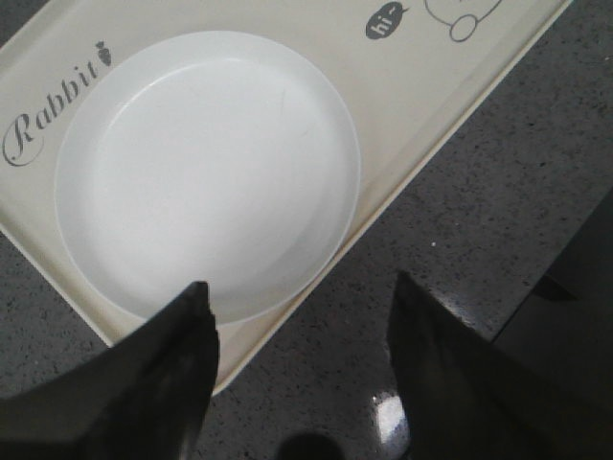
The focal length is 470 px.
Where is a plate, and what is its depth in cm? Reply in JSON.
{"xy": [209, 157], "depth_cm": 30.1}
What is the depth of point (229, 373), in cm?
26.6
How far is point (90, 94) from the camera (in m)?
0.30
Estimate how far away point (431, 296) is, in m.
0.11
